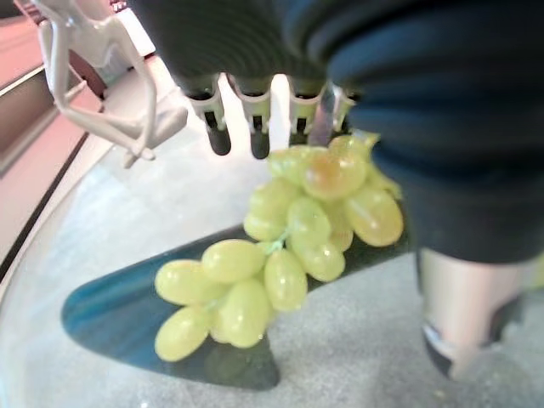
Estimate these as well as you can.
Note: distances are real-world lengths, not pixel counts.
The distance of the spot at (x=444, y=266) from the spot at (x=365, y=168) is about 59 mm.
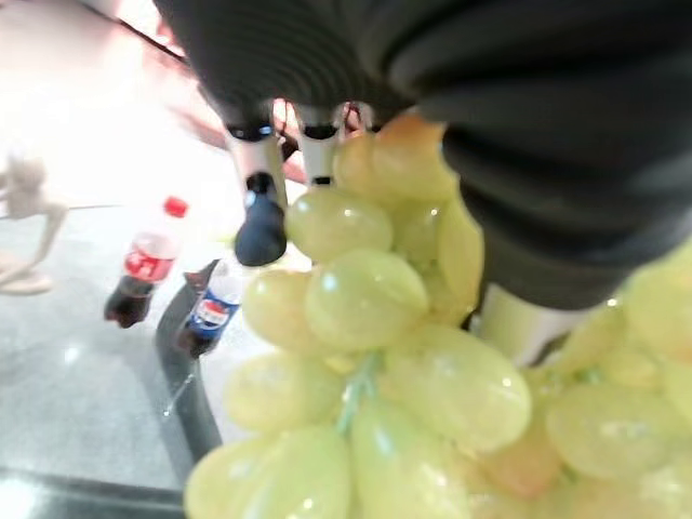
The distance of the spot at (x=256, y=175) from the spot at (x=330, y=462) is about 98 mm.
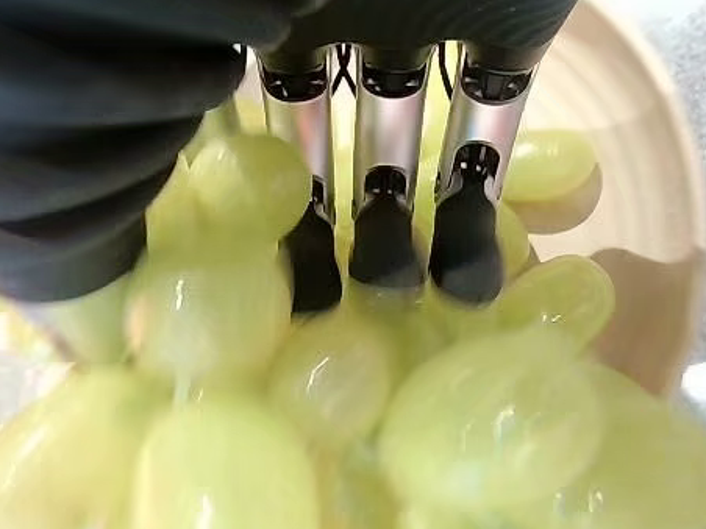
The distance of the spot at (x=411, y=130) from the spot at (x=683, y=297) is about 100 mm.
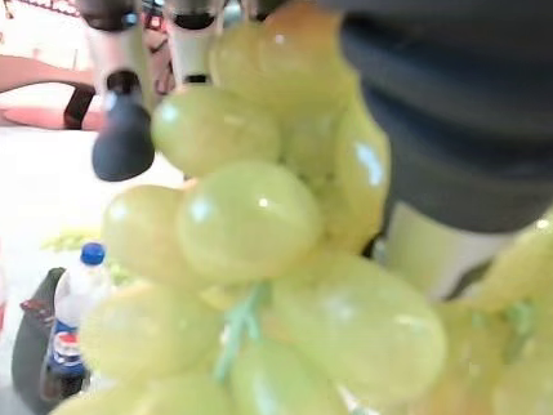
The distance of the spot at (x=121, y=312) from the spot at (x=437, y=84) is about 77 mm.
